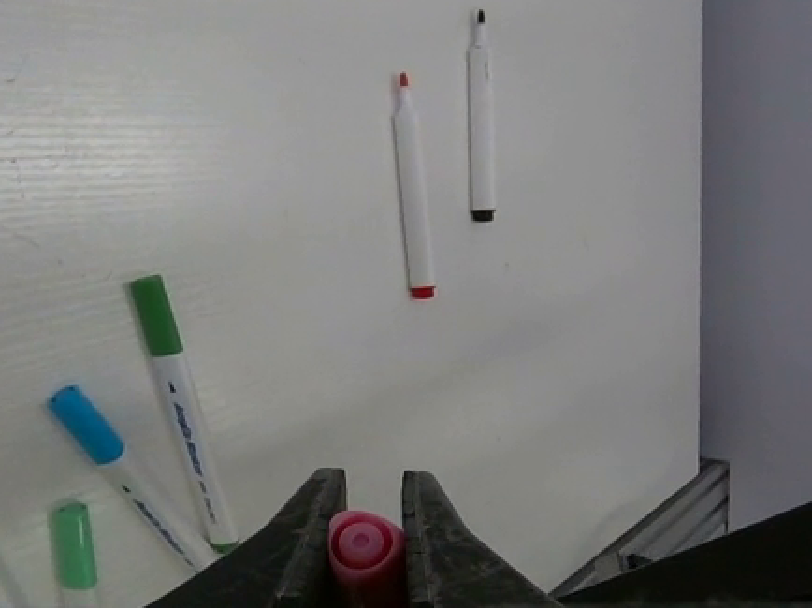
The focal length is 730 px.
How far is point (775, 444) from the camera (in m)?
0.698
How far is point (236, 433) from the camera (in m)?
0.320
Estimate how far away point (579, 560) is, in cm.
55.5
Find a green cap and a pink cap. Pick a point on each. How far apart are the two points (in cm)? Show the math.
Green cap: at (148, 292), depth ≈ 27.8 cm
Pink cap: at (365, 541), depth ≈ 11.3 cm
Gap in the image plane ≈ 11.1 cm
Depth gap = 27.8 - 11.3 = 16.5 cm
Total distance = sqrt(gap in the image plane^2 + depth gap^2) = sqrt(11.1^2 + 16.5^2) = 19.9 cm
